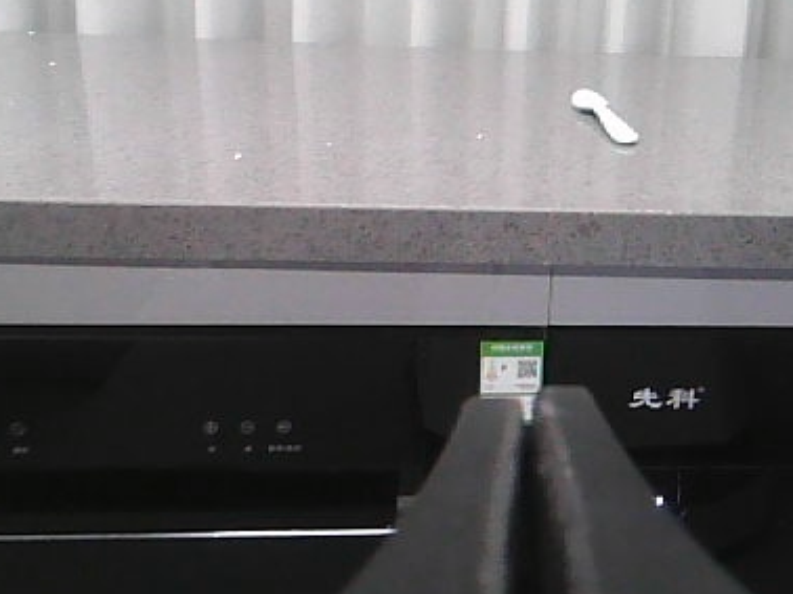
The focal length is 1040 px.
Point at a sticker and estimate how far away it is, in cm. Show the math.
Location: (508, 364)
Edges: (481, 368), (542, 368)
Span in pixels = 542 − 481 = 61 px
Actual span ≈ 4.1 cm
Distance = focal length × actual span ÷ span in pixels = 1040 × 4.1 ÷ 61 = 69.9 cm
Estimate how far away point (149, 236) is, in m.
0.664
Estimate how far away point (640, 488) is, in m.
0.093
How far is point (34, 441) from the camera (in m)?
0.706
